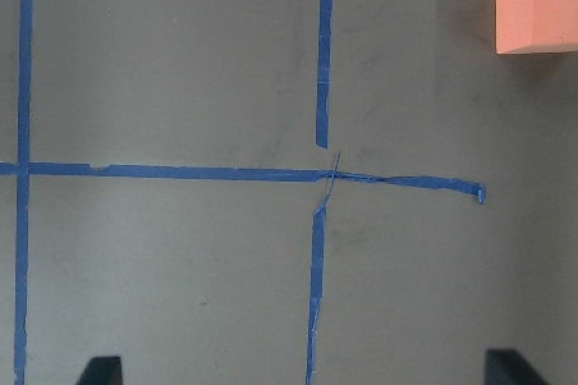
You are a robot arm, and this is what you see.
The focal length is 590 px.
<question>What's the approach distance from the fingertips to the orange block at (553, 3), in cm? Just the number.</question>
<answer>28.4</answer>
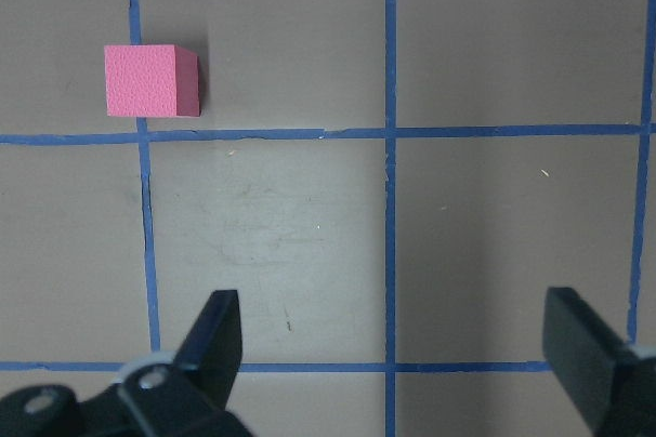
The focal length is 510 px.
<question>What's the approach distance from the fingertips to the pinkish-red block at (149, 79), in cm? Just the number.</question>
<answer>28.2</answer>
